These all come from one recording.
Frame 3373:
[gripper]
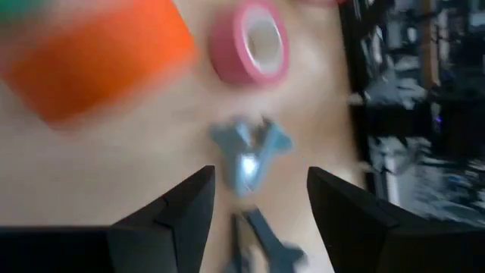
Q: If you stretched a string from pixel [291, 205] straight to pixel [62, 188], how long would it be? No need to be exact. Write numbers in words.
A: Nineteen centimetres
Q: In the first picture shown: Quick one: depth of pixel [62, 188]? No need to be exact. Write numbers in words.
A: Ten centimetres
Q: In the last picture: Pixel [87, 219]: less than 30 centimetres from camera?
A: Yes
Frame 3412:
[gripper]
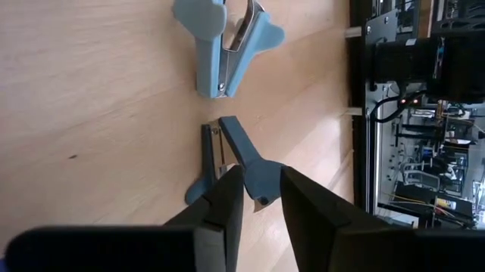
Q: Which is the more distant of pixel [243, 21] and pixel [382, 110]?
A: Pixel [382, 110]
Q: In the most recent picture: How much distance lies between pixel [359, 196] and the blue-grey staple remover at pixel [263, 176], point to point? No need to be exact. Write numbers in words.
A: Thirty-seven centimetres
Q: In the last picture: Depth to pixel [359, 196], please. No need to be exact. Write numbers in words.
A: Forty-two centimetres
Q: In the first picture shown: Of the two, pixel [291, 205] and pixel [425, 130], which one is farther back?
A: Pixel [425, 130]
